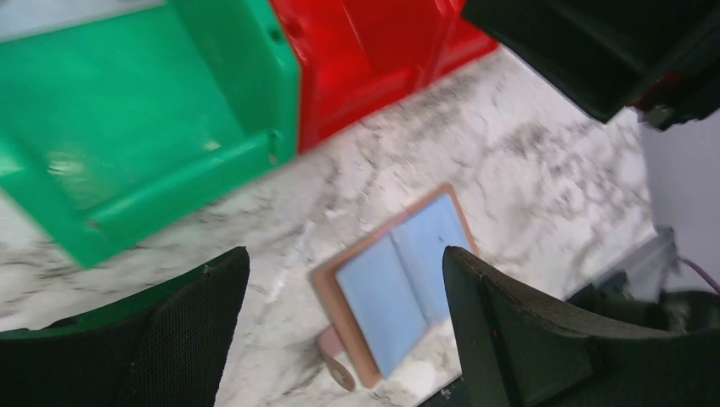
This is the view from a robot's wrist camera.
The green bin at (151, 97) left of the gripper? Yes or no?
yes

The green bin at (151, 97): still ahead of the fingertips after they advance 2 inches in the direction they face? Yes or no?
yes

